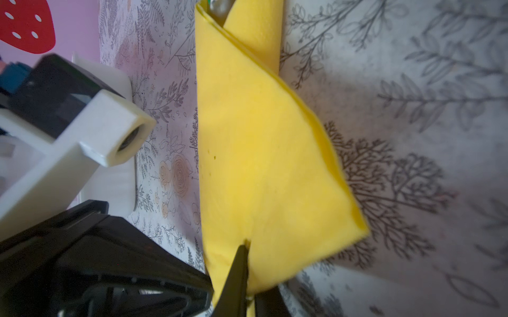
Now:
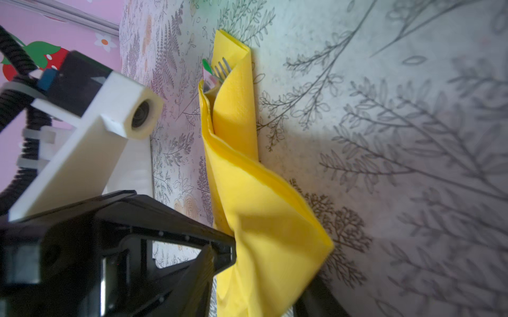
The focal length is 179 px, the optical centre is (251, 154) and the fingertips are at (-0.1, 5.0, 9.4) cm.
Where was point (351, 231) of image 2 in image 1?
[419, 186]
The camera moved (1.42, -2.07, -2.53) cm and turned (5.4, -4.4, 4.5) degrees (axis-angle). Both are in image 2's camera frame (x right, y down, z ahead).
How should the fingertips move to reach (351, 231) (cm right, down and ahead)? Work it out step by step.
In image 1: (419, 186)
Lens distortion: small
Without the rotation = (419, 186) rotated by (-5.4, 4.4, -4.5) degrees = (454, 192)
Shift in x = 454 − 351 = 103 px
Pixels from centre = 454 − 251 = 203 px
Depth = (focal length × move right − pixels from centre × move ahead) / shift = (179 × 1.42 − 203 × (-2.53)) / 103 = (254.18 − (-513.59)) / 103 = 767.77 / 103 = 7.5 cm
Right of the camera ≈ 4.2 cm
Down from the camera ≈ 3.0 cm
Offset = (right, down, depth) − fingertips = (4.2, 3.0, 7.5) − (-0.1, 5.0, 9.4) = (4.3, -2.0, -1.9) cm
Between the fingers? no
